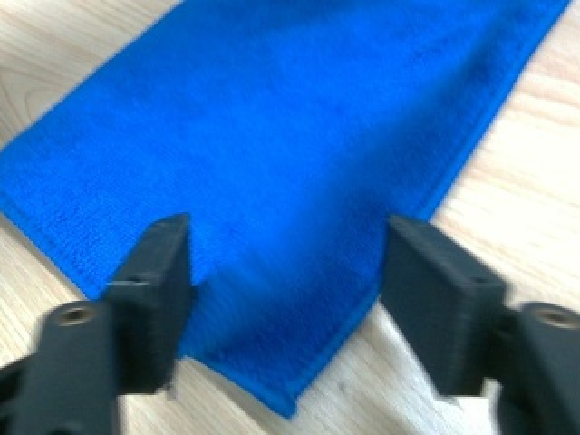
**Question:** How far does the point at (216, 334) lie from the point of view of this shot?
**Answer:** ~9.9 centimeters

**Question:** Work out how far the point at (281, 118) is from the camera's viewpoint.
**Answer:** ~16.0 centimeters

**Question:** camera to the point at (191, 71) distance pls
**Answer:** ~17.5 centimeters

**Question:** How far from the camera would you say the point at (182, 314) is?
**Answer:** ~8.6 centimeters

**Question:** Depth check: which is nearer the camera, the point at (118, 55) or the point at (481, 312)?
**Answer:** the point at (481, 312)

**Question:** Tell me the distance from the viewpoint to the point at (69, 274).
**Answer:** ~12.6 centimeters

